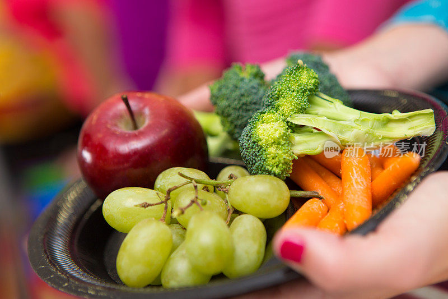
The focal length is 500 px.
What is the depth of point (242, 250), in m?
0.219
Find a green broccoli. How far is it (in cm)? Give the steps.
Position in the image: (325, 116)
Edges: (242, 131), (432, 116)
Span in the image = sqrt((432 - 242)^2 + (131 - 116)^2) = 191 px
True span: about 9.8 cm
Distance from the camera = focal length * true span / span in the image = 500 * 9.8 / 191 = 25.7 cm
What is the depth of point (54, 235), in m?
0.275
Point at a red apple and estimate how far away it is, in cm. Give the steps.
Position in the image: (140, 145)
Edges: (78, 156), (199, 126)
Span in the image = sqrt((199 - 78)^2 + (156 - 126)^2) = 125 px
True span: about 7.2 cm
Distance from the camera = focal length * true span / span in the image = 500 * 7.2 / 125 = 28.8 cm
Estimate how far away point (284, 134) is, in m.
0.252
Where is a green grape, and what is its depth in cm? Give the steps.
Position in the image: (144, 253)
Edges: (126, 285), (160, 221)
Span in the image = sqrt((160 - 126)^2 + (285 - 221)^2) = 72 px
True span: about 3.1 cm
Distance from the camera = focal length * true span / span in the image = 500 * 3.1 / 72 = 21.5 cm
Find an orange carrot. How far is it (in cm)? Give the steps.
Position in the image: (355, 187)
Edges: (354, 147), (357, 226)
Span in the image = sqrt((357 - 354)^2 + (226 - 147)^2) = 79 px
True span: about 3.7 cm
Distance from the camera = focal length * true span / span in the image = 500 * 3.7 / 79 = 23.4 cm
